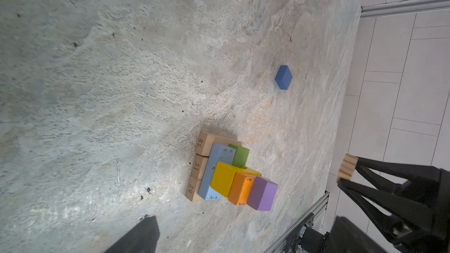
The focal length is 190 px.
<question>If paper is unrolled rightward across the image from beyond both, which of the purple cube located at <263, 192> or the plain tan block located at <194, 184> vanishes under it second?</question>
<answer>the purple cube</answer>
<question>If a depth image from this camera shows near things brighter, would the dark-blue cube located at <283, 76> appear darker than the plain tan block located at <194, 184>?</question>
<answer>yes</answer>
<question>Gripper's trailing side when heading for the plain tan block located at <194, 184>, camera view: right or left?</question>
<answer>right</answer>
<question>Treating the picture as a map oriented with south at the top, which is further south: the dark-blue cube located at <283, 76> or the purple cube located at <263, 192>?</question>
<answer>the dark-blue cube</answer>
